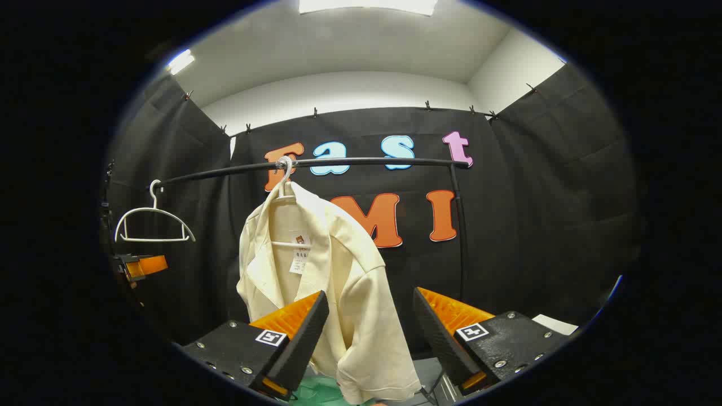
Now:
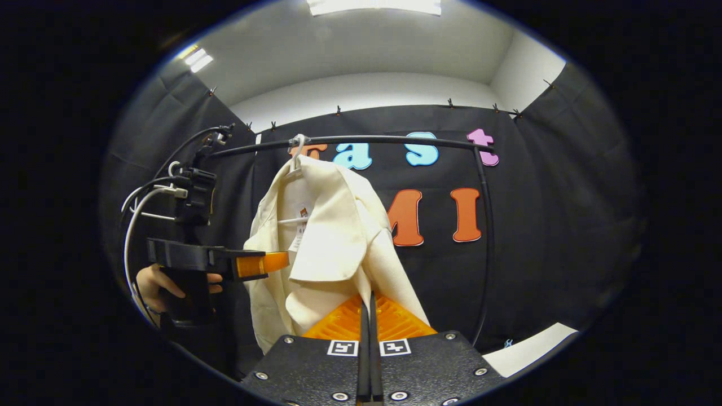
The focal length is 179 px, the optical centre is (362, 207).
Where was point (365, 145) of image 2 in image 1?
[343, 148]
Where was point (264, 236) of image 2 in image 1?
[264, 260]
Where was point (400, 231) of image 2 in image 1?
[379, 234]
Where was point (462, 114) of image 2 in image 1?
[439, 117]
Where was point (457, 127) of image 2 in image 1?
[434, 130]
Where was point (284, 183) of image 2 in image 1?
[273, 207]
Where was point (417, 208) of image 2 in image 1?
[395, 211]
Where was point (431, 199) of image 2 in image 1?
[408, 201]
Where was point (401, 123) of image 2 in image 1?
[378, 126]
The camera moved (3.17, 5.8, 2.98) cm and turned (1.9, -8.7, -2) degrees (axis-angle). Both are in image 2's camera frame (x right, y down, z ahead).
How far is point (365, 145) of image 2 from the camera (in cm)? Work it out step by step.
Match in image 1: (343, 148)
Lens distortion: too large to triangulate
Estimated depth: about 104.8 cm
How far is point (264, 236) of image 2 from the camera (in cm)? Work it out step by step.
Match in image 1: (264, 260)
Lens distortion: too large to triangulate
Estimated depth: about 29.0 cm
